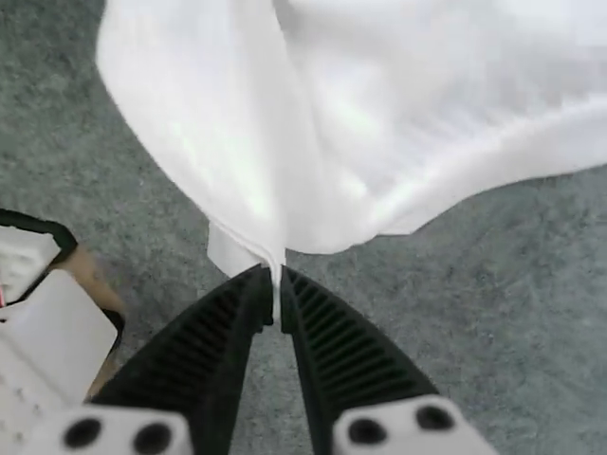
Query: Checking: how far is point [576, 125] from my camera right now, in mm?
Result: 178
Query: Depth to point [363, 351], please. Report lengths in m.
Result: 0.095
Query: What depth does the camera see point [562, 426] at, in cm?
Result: 26.8
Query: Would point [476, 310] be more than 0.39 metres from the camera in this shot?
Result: No.
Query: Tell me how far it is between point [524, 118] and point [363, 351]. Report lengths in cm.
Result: 13.3
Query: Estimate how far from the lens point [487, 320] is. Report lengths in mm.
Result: 228
